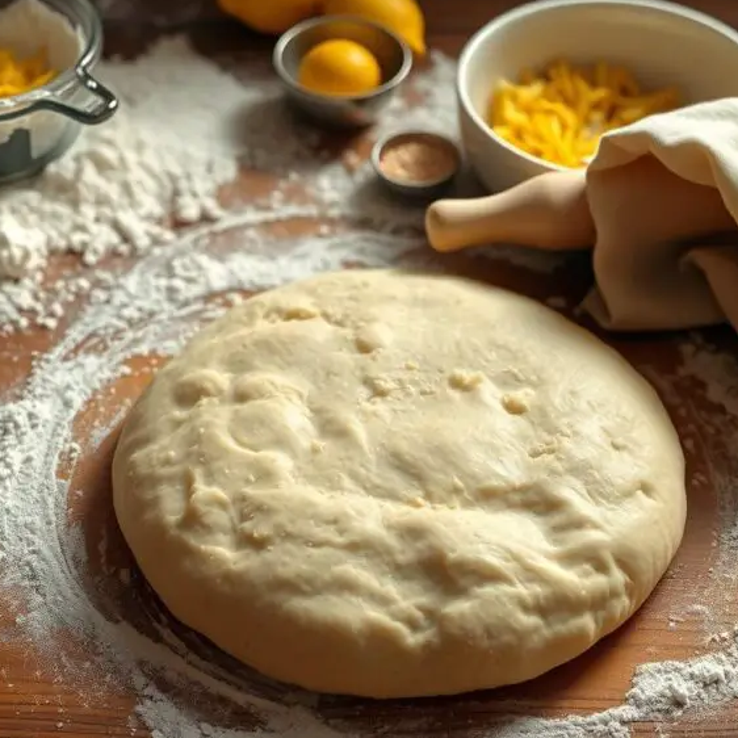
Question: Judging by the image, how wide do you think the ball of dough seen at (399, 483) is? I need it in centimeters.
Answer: ~29.9 centimeters.

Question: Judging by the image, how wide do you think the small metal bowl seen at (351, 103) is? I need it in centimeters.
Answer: ~9.1 centimeters.

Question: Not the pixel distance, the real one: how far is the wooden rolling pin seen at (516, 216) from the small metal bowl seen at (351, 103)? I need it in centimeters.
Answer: ~17.3 centimeters.

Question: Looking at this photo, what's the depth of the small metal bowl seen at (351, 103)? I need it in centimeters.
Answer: ~121.3 centimeters.

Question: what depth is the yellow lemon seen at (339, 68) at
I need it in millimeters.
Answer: ~1212 millimeters.

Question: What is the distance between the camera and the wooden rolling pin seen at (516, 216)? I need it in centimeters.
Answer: ~110.1 centimeters.

